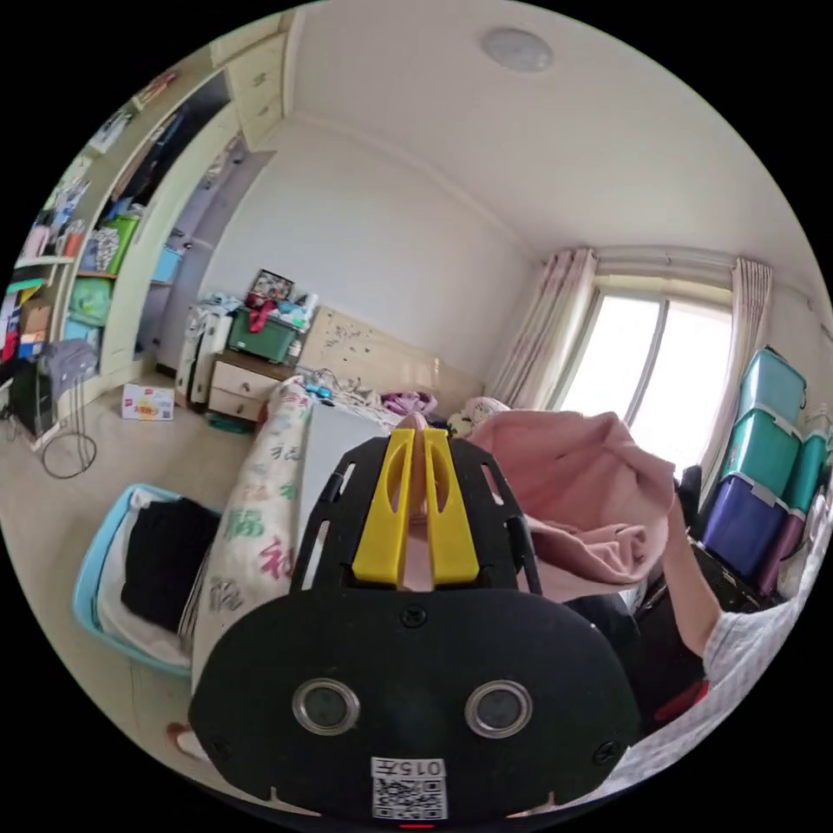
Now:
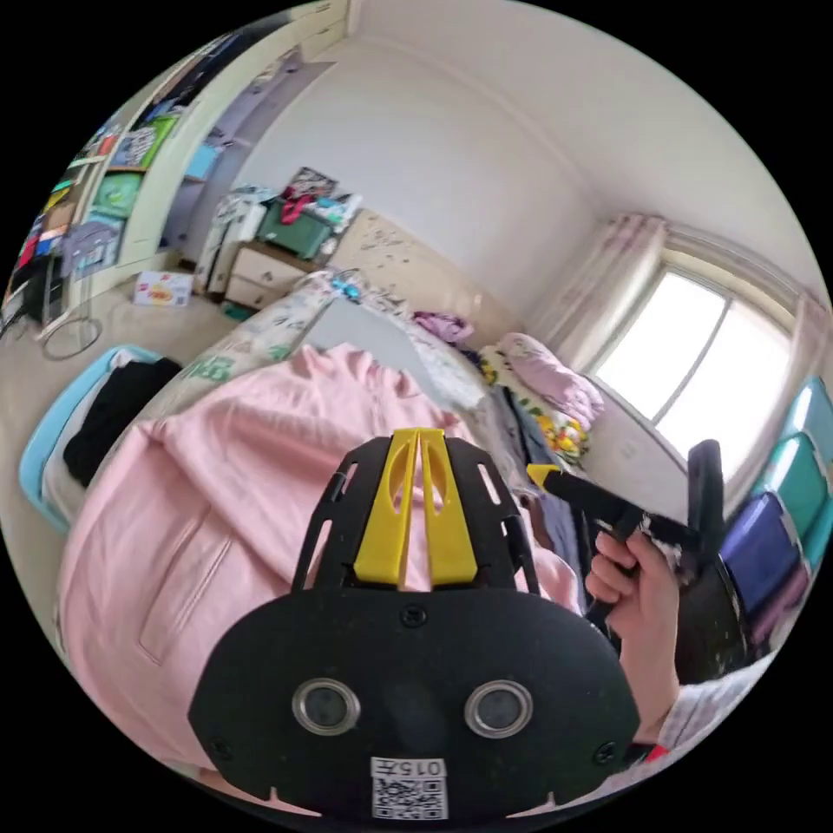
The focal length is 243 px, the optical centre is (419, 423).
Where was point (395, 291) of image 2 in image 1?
[362, 382]
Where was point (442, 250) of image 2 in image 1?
[397, 333]
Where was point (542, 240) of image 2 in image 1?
[484, 301]
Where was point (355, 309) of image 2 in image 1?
[332, 412]
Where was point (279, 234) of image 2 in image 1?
[249, 343]
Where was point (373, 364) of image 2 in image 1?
hidden
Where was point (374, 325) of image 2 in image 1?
[355, 426]
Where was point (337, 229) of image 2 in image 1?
[301, 331]
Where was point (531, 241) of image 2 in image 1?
[474, 305]
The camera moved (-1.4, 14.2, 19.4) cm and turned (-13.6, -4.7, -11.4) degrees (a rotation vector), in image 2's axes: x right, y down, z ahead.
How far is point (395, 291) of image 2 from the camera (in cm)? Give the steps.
Same point in image 1: (362, 382)
Lens distortion: too large to triangulate
Depth ≈ 193.5 cm
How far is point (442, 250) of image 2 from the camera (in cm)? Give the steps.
Same point in image 1: (397, 333)
Lens distortion: too large to triangulate
Depth ≈ 197.5 cm
